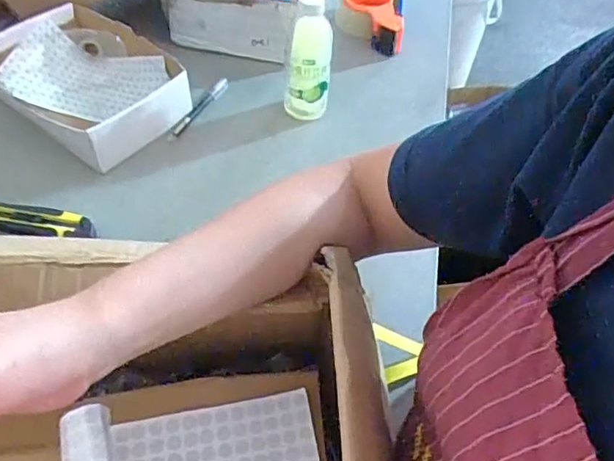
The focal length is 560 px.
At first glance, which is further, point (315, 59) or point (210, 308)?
point (315, 59)

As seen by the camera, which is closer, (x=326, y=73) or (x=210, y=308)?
(x=210, y=308)

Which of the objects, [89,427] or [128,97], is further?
[128,97]

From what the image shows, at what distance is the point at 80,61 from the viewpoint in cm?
82.5

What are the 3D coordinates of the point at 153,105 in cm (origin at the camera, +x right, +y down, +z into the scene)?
(-18.5, -15.2, 69.1)

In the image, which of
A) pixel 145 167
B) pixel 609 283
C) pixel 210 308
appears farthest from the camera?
pixel 145 167

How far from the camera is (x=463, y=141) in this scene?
1.100ft

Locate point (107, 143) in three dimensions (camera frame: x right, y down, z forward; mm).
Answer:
(-233, -102, 668)

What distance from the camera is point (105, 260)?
392mm

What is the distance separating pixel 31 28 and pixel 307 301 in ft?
2.13

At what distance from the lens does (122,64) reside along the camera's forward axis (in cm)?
81.4

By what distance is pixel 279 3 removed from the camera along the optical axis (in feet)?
2.55

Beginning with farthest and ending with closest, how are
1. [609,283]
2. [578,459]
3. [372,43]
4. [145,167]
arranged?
[372,43]
[145,167]
[609,283]
[578,459]

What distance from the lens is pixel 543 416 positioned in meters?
0.21

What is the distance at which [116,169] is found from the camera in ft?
2.26

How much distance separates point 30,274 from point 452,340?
27.9 cm

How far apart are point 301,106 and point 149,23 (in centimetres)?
29.2

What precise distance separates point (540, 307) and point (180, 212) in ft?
1.84

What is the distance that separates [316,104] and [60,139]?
33.0 cm

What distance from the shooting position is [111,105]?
0.78 m

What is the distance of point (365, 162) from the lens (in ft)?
1.32

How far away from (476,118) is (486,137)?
14 mm

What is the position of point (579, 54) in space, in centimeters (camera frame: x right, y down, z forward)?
(13.7, -8.8, 27.8)
